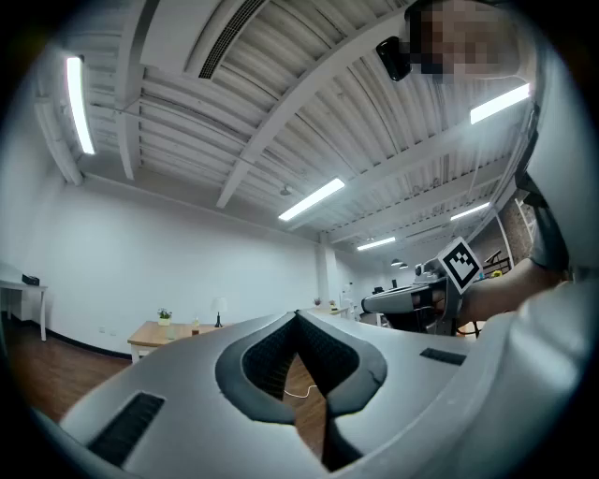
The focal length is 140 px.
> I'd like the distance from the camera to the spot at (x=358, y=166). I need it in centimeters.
201.7 centimeters.
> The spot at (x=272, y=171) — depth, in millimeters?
2090 millimeters.
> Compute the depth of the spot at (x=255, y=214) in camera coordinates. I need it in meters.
2.886 meters.
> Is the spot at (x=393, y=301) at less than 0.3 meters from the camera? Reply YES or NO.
YES.
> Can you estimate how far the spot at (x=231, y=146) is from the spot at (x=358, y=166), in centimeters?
190.1 centimeters.
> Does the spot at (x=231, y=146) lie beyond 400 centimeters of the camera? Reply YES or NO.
NO.
